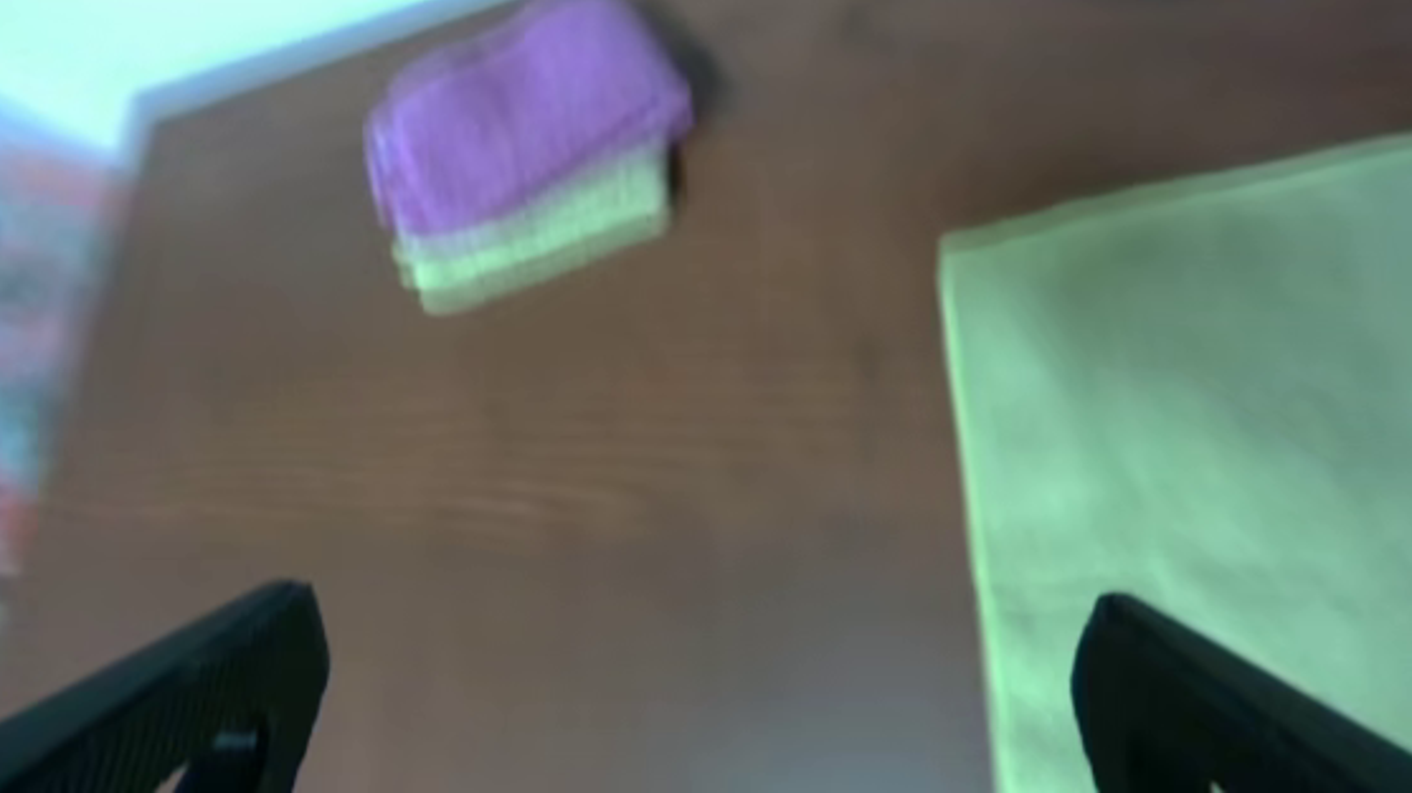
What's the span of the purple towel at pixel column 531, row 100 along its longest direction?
About 6.1 inches.

